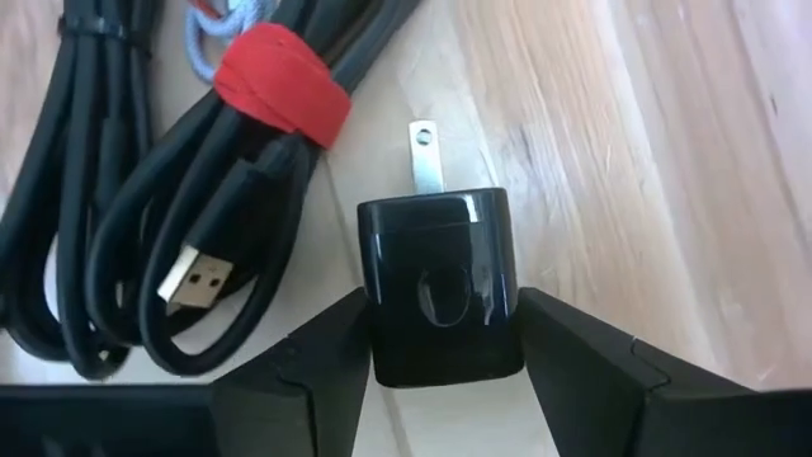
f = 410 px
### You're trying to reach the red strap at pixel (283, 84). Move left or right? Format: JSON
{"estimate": "left"}

